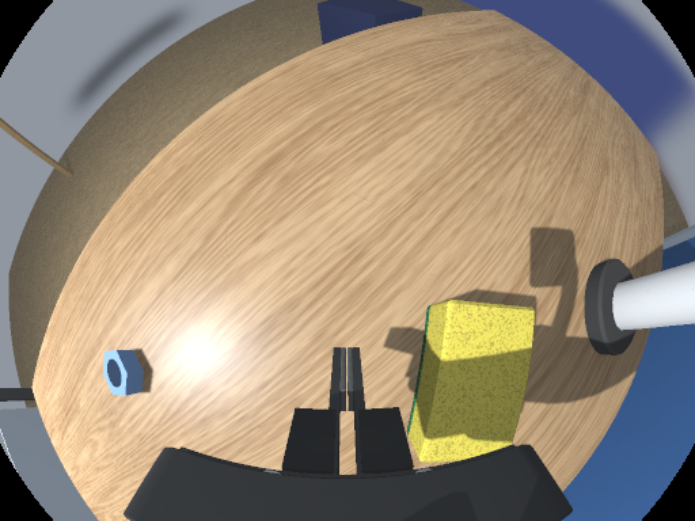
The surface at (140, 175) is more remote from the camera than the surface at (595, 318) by 7 centimetres.
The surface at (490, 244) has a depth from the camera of 16 centimetres.
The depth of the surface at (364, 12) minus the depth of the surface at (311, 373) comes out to 80 centimetres.
